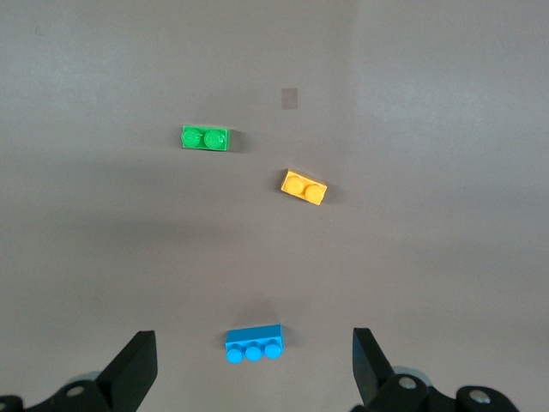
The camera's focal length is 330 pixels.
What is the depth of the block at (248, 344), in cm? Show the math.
Real span ≈ 9.4 cm
Edge pixels: (226, 348), (282, 340)
Span in pixels = √((282 - 226)² + (348 - 340)²) = 57 px
Distance = focal length · real span / span in pixels = 330 · 9.4 / 57 = 54.4 cm
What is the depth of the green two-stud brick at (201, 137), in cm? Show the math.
Real span ≈ 6.5 cm
Edge pixels: (182, 136), (229, 139)
Span in pixels = √((229 - 182)² + (139 - 136)²) = 47 px
Distance = focal length · real span / span in pixels = 330 · 6.5 / 47 = 45.6 cm
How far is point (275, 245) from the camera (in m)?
0.553
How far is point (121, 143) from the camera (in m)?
0.515
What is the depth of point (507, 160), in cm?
52.0
